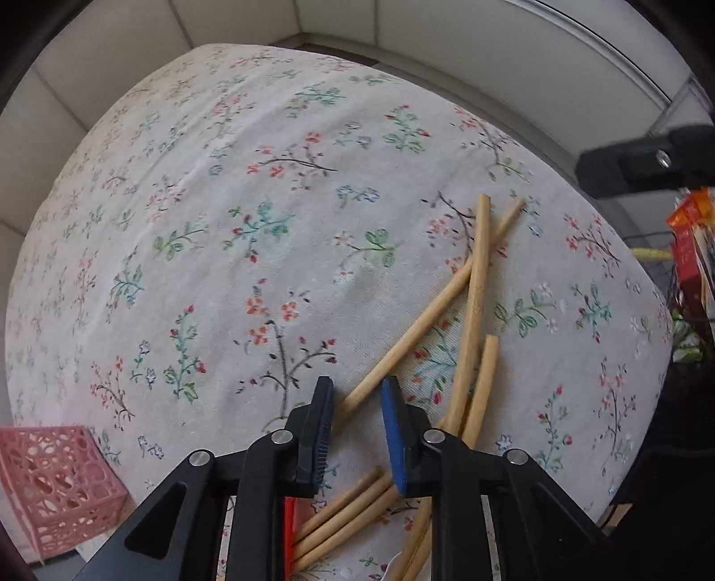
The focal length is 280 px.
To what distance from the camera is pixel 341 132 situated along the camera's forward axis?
0.160 m

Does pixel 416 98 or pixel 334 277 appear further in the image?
pixel 416 98

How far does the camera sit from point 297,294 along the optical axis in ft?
0.456

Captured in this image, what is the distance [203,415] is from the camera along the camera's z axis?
0.127m

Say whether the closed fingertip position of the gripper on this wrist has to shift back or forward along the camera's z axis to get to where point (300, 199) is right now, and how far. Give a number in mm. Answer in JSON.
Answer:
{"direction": "forward", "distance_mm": 20}

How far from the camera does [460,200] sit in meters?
0.147

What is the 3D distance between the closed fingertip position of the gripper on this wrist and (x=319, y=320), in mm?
37

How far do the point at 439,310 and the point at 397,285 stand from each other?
25mm

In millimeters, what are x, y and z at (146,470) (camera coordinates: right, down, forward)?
(-140, 103, 118)

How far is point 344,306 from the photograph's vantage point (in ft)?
0.449

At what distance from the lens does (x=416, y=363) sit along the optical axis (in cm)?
13.1

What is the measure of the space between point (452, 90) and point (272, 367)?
33.84 inches

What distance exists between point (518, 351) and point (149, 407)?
8.62 inches

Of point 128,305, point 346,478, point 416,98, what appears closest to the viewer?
point 346,478

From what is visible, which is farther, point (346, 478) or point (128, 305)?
point (128, 305)

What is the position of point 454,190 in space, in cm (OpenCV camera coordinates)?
(5.8, -7.5, 14.9)

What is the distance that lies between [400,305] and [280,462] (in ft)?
0.303

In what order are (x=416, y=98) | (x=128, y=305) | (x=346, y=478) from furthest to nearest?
1. (x=416, y=98)
2. (x=128, y=305)
3. (x=346, y=478)

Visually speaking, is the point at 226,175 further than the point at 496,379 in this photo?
Yes

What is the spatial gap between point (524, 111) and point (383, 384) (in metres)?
0.741

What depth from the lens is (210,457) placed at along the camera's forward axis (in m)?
0.067

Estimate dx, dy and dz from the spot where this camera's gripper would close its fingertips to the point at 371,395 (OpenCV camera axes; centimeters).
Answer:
(0.6, 0.4, -0.2)

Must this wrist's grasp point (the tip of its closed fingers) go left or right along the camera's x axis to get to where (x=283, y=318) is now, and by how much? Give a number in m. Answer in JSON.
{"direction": "left", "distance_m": 0.038}

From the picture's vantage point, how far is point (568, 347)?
12.8 centimetres

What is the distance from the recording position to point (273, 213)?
14.9 centimetres

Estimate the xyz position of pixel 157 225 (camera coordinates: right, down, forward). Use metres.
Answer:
(-0.147, -0.065, 0.153)

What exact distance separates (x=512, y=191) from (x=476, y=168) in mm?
28
